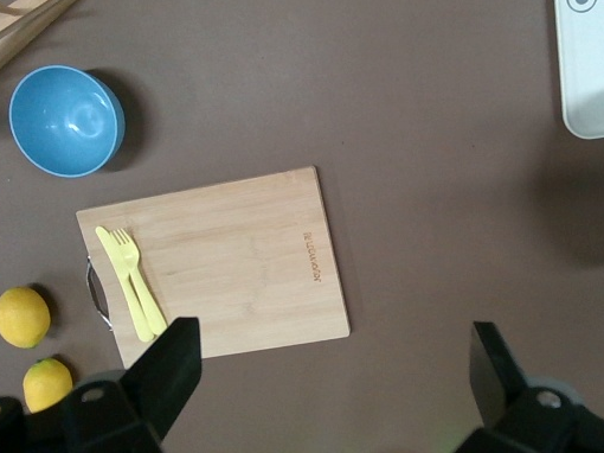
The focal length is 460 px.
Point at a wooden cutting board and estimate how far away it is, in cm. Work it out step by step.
Location: (236, 254)
Edge pixels: (104, 293), (332, 250)
Apparent span = sqrt((332 - 104)**2 + (293 - 250)**2) = 232 px
Real span ~ 32.5 cm
Depth = focal length * real span / apparent span = 460 * 32.5 / 232 = 64.4 cm
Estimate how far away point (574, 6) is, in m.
0.55
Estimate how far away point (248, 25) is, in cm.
57.5
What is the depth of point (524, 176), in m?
0.59
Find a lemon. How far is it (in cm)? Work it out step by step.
Location: (20, 311)
Edge pixels: (1, 296), (42, 337)
Apparent span = sqrt((42 - 1)**2 + (337 - 296)**2) = 58 px
Real span ~ 7.6 cm
Depth = focal length * real span / apparent span = 460 * 7.6 / 58 = 60.3 cm
